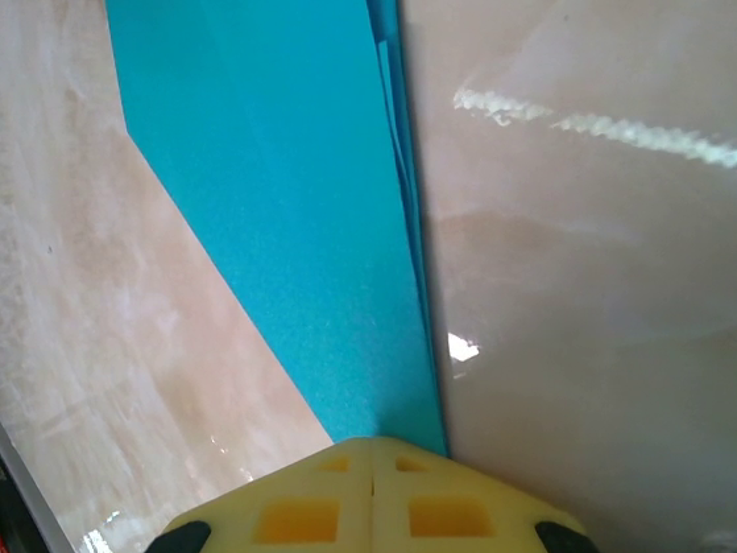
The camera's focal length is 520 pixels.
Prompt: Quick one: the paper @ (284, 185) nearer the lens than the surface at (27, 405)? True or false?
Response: True.

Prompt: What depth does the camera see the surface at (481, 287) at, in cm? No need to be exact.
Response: 7

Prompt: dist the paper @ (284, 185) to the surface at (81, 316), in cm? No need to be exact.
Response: 14

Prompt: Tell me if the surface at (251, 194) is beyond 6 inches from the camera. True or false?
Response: False.

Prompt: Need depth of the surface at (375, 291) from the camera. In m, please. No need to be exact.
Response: 0.08

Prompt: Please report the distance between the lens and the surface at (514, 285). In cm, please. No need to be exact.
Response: 7

